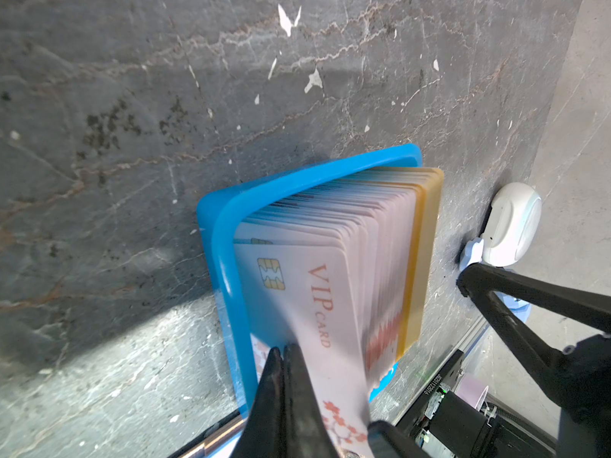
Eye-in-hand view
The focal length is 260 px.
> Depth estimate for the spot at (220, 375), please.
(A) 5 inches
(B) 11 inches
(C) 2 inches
(A) 5 inches
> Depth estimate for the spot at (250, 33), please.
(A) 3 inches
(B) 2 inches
(A) 3 inches
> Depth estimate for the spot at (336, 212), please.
3 inches.
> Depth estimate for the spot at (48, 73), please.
2 inches.
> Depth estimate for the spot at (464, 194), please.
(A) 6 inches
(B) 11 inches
(B) 11 inches
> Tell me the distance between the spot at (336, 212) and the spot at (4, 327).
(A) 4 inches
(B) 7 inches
(A) 4 inches
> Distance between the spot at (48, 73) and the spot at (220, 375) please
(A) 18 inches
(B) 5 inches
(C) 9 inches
(B) 5 inches
